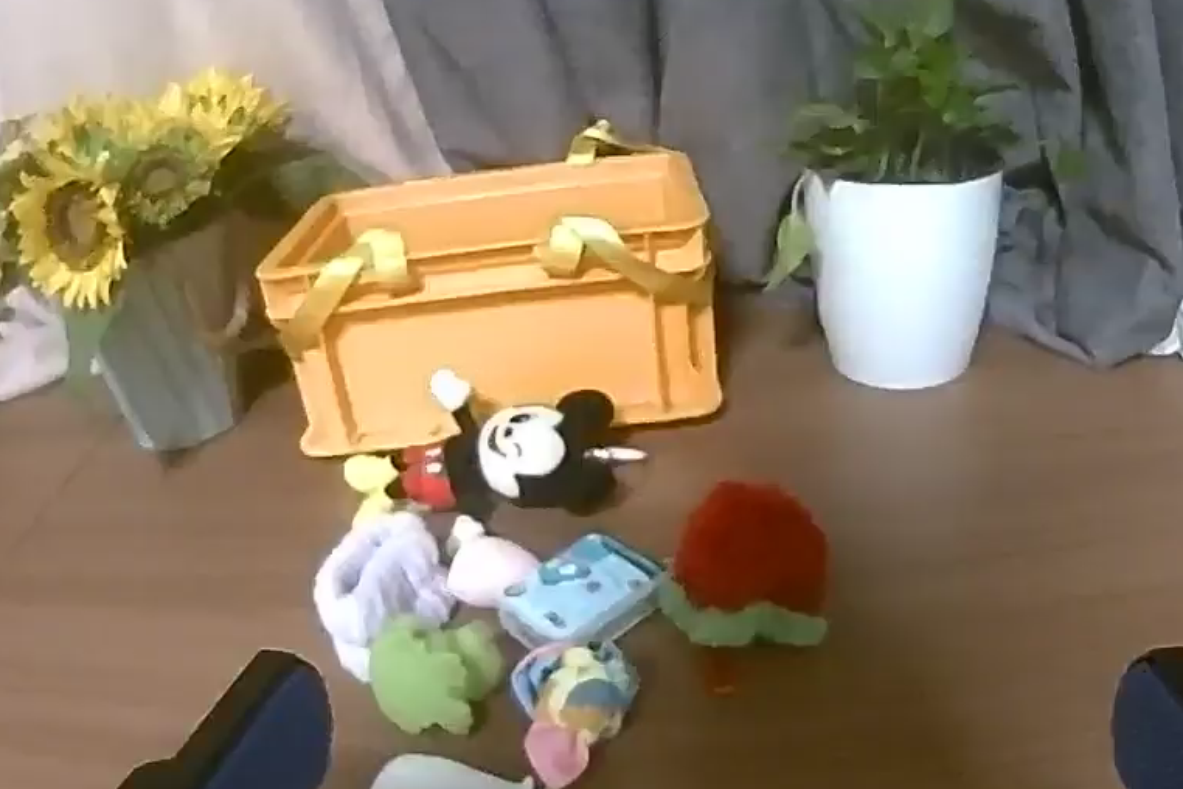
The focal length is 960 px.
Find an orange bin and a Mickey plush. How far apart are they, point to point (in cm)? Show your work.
Orange bin: at (553, 277), depth ≈ 57.2 cm
Mickey plush: at (545, 458), depth ≈ 53.7 cm
Offset across the image ≈ 10.7 cm
Depth offset = 57.2 - 53.7 = 3.5 cm
Straight-line distance = sqrt(offset across the image^2 + depth offset^2) = sqrt(10.7^2 + 3.5^2) = 11.3 cm
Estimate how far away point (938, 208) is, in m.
0.588
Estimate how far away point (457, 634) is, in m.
0.404
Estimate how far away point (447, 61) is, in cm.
74.7
